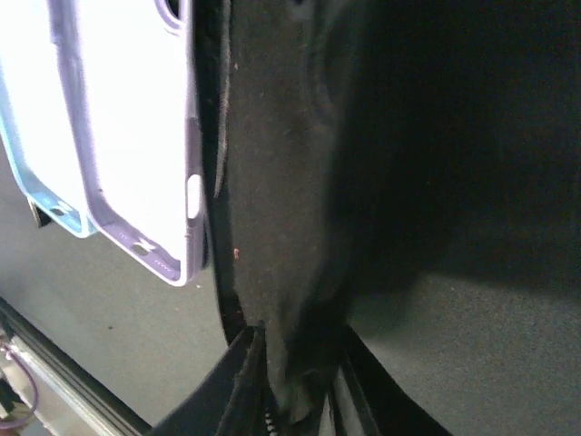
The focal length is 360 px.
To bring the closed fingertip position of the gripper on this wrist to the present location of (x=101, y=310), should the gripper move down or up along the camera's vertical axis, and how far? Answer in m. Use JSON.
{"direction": "down", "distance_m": 0.039}

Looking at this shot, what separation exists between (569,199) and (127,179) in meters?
0.160

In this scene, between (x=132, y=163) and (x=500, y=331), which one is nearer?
(x=500, y=331)

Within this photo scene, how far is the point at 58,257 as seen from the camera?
0.283 m

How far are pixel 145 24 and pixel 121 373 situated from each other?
1.032 feet

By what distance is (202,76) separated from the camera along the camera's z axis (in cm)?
10.3

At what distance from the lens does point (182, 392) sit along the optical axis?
0.837ft

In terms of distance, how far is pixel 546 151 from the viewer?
2.78 inches

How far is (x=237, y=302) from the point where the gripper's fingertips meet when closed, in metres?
0.045

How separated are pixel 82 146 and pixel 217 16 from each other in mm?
110

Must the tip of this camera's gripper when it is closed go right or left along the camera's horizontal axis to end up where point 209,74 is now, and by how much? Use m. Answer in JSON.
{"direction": "left", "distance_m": 0.025}

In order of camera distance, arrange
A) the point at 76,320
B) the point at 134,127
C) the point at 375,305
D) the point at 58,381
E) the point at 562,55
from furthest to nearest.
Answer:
the point at 58,381, the point at 76,320, the point at 134,127, the point at 375,305, the point at 562,55

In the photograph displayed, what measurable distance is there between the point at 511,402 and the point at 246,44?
4.80 inches

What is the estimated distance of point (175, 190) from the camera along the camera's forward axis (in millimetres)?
145

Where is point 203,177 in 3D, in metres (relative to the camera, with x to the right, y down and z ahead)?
(-0.029, -0.014, 0.124)

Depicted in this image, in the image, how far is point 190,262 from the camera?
14.9 cm

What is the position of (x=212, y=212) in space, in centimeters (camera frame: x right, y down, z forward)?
(-2.7, -0.3, 12.8)

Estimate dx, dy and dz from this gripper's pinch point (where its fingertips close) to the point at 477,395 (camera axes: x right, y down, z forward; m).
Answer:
(0.055, 0.020, 0.011)

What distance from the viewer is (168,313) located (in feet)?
0.682

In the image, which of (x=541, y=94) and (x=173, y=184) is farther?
(x=173, y=184)

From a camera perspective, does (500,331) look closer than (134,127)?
Yes

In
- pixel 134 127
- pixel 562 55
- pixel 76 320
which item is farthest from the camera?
pixel 76 320

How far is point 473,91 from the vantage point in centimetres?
7.3

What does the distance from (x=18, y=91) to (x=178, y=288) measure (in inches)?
5.32

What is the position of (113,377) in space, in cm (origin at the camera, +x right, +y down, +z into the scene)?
(-17.1, 15.7, 34.8)

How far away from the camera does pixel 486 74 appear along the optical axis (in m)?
0.071

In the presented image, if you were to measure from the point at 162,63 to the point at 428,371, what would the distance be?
134 mm
